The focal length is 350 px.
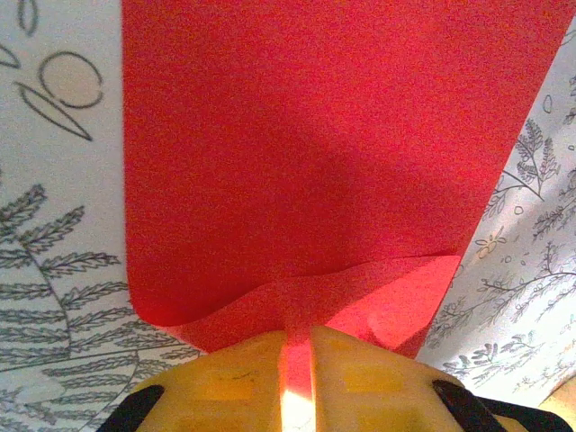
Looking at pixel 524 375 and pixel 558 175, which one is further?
pixel 524 375

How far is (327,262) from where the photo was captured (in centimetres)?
8.6

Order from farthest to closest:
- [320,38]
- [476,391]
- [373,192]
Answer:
[476,391] → [373,192] → [320,38]

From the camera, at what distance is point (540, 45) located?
0.088 meters

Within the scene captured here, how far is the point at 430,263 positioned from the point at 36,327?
0.322ft

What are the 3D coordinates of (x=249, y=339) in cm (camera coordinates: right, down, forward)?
(-1.0, 2.9, 8.3)

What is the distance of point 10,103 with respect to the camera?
4.5 cm

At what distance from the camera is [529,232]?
0.440 feet

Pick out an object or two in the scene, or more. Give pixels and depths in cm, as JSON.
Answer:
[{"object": "sheet", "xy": [314, 153], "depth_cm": 7.0}]

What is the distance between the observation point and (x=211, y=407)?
0.059m

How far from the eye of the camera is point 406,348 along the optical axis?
12.4 cm

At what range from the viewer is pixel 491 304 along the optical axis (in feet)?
0.484

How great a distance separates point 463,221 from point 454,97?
0.135 ft

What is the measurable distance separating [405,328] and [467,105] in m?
0.072

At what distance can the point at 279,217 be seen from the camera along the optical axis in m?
0.073

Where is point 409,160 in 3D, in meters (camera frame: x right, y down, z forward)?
(0.028, -0.013, 0.084)

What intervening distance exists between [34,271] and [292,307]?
0.054 meters

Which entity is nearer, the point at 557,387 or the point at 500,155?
the point at 500,155
